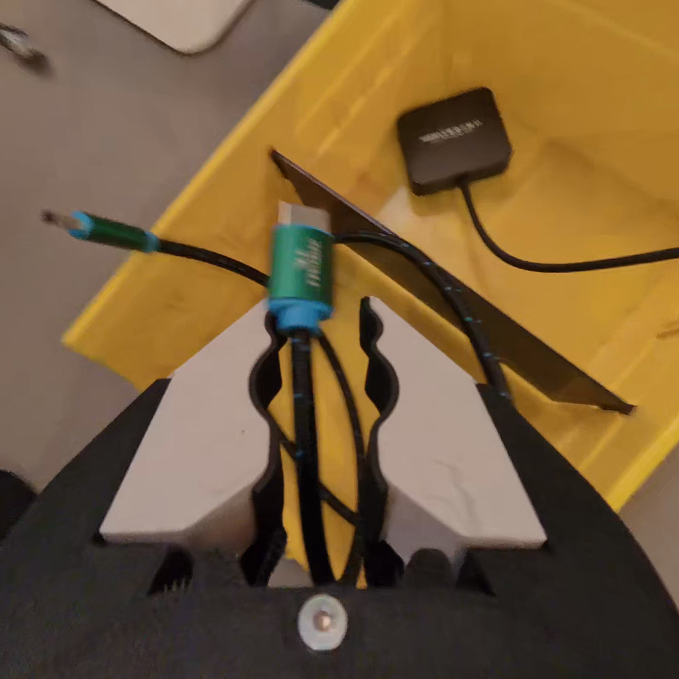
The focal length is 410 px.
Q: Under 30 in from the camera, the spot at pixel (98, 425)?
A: Yes
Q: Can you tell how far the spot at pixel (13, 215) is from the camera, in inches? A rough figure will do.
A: ~13 in
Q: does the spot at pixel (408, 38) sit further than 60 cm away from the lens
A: No
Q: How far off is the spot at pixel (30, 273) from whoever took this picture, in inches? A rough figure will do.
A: ~13 in
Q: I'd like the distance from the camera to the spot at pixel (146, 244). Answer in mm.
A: ~157 mm
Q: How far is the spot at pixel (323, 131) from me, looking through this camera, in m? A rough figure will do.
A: ~0.23 m
